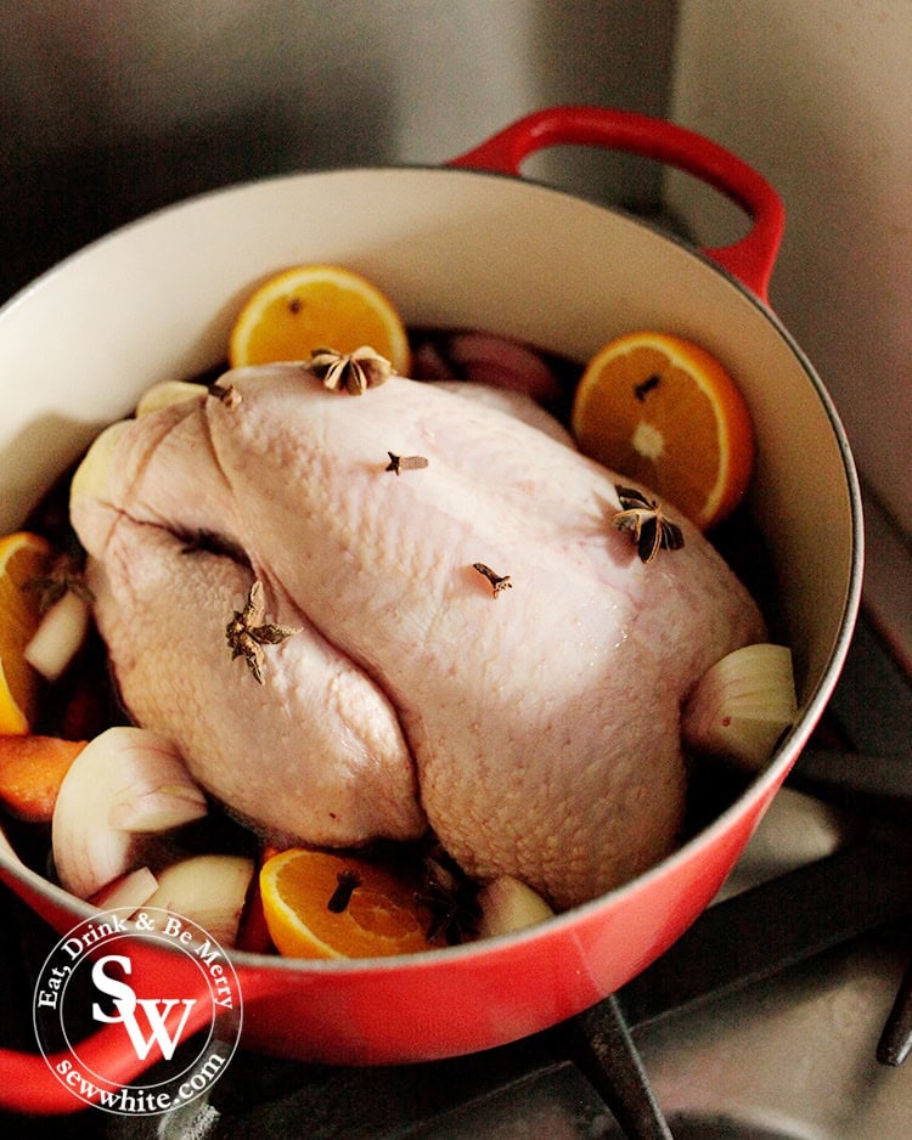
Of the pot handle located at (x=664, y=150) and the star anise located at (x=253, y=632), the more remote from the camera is the pot handle.
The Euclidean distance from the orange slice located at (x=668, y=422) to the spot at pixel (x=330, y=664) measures 7 in.
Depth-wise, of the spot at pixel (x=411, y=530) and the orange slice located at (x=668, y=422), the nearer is the spot at pixel (x=411, y=530).
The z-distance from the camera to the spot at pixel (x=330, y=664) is 21 in.
